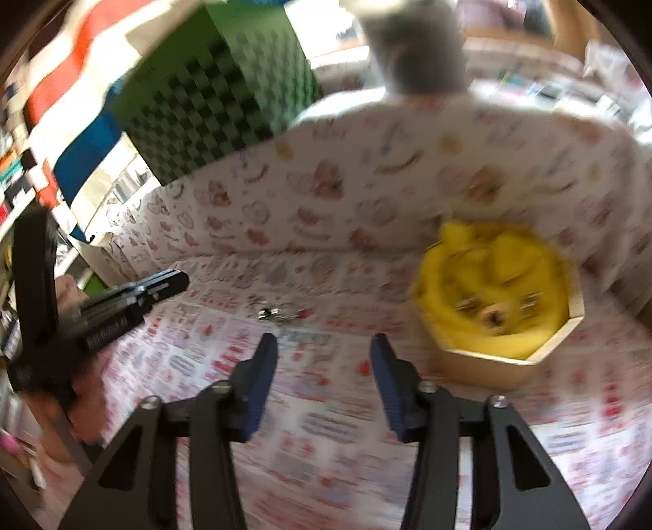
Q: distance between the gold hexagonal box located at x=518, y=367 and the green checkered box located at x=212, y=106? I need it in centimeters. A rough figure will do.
roughly 26 centimeters

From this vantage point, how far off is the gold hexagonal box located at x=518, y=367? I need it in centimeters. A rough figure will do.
roughly 10 centimeters

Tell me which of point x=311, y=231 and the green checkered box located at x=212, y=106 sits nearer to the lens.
the green checkered box located at x=212, y=106

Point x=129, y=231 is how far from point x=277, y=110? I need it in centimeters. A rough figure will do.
roughly 44 centimeters

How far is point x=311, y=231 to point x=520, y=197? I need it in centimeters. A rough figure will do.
roughly 21 centimeters

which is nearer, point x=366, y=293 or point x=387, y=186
point x=387, y=186

